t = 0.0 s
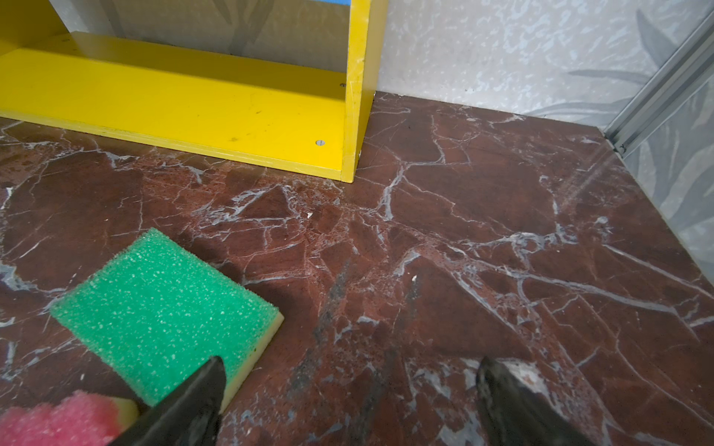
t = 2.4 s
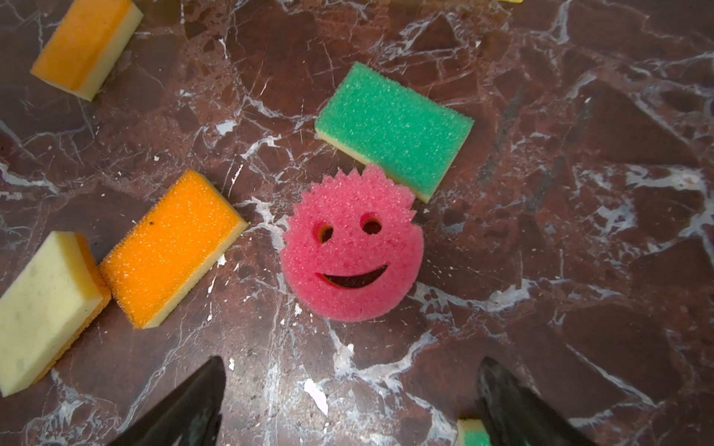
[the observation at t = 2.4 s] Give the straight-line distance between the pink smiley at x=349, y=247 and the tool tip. approximately 90 mm
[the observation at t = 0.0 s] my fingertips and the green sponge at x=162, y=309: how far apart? approximately 125 mm
